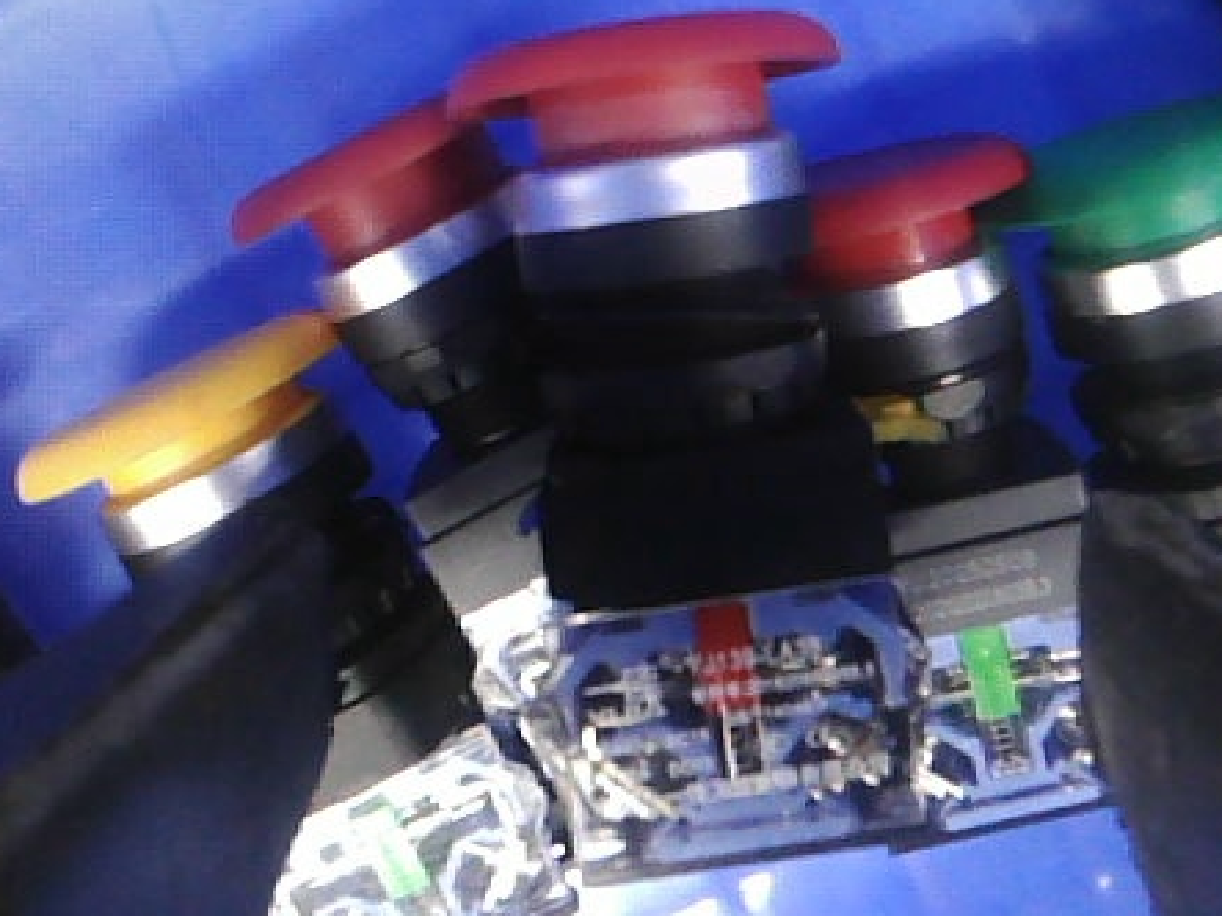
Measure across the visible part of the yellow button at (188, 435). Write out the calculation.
Actual span ≈ 1.2 cm
Edges: (158, 375), (206, 471)
Apparent span = √((206 - 158)² + (471 - 375)²) = 107 px
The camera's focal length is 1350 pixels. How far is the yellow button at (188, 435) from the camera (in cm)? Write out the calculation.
Distance from the camera = focal length · actual span / apparent span = 1350 · 1.2 / 107 = 15.1 cm
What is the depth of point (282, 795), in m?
0.100
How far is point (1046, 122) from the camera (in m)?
0.175
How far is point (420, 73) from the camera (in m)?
0.174
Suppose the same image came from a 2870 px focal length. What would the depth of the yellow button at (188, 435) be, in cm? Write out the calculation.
Distance from the camera = focal length · actual span / apparent span = 2870 · 1.2 / 107 = 32.2 cm
